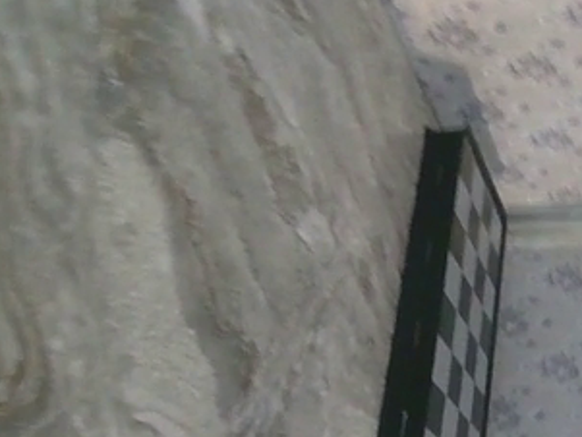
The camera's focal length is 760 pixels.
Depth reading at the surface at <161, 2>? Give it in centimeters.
39.3cm.
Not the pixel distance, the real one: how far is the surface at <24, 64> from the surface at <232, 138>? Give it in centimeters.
14.4cm.
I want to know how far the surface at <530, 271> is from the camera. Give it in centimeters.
91.4cm.
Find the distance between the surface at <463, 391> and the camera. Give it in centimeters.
67.0cm.
